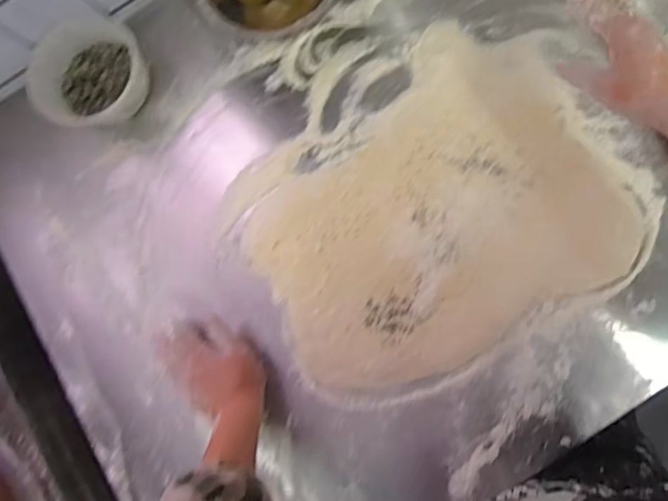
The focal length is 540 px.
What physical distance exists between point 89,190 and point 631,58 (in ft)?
2.291

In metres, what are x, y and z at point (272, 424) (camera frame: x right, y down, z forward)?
(-0.067, 0.209, 0.697)

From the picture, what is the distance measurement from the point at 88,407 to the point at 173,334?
0.173m

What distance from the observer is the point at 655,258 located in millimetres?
585

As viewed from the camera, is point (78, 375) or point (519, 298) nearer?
point (519, 298)

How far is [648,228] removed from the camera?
0.589 m

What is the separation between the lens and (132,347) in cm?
75.6

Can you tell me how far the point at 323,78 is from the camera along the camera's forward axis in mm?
733

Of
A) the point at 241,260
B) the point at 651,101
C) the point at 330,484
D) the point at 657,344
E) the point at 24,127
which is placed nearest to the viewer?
the point at 651,101

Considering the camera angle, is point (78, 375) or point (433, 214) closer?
point (433, 214)

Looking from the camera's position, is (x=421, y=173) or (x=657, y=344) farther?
(x=421, y=173)

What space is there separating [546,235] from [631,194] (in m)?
0.113

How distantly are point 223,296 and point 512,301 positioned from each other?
0.361m

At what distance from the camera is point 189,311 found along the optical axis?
0.736 metres

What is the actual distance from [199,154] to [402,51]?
30.3 centimetres

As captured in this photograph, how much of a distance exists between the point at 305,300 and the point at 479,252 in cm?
22.3

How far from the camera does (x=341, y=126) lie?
71.6 cm

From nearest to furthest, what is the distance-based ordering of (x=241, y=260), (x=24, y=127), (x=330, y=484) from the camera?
(x=330, y=484), (x=241, y=260), (x=24, y=127)

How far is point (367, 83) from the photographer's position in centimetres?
71.3

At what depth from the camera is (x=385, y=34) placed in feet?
2.339

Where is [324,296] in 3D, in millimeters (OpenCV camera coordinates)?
(-6, 56, 690)

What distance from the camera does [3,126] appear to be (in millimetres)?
851

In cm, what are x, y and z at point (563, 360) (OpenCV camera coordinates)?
(26.8, 12.9, 60.0)
